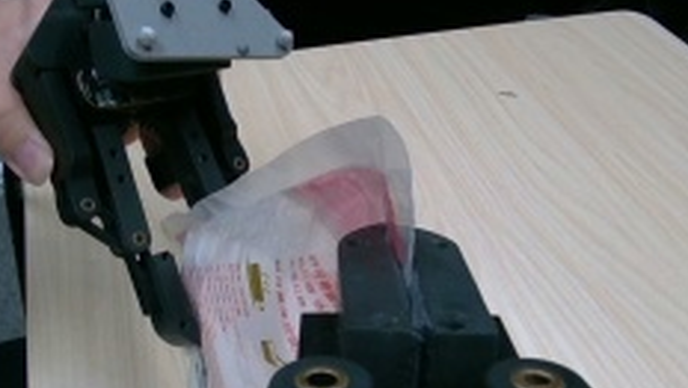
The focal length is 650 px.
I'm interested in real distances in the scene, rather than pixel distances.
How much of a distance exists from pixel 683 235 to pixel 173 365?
0.336 meters

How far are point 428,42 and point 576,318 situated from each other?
0.311 metres

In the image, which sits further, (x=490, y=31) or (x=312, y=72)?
(x=490, y=31)

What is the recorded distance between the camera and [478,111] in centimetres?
51.9

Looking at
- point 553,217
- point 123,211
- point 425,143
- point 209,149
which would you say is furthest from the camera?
point 425,143

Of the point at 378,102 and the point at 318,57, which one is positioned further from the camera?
the point at 318,57

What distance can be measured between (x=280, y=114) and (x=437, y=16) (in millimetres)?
1002

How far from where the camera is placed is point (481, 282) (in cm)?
38.7

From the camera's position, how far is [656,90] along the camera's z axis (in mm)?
559

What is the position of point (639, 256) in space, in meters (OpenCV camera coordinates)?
(0.189, 0.040, 0.412)

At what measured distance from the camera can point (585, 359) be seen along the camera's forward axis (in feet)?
1.151

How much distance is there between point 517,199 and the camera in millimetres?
445

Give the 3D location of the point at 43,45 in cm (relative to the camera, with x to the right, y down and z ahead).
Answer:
(-10.3, -5.1, 22.3)

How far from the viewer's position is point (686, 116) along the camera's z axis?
0.532 m

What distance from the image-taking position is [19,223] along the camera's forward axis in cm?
41.5

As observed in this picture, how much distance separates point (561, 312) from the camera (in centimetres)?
37.5

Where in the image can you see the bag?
(283,253)

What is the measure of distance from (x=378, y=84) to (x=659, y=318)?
0.280m
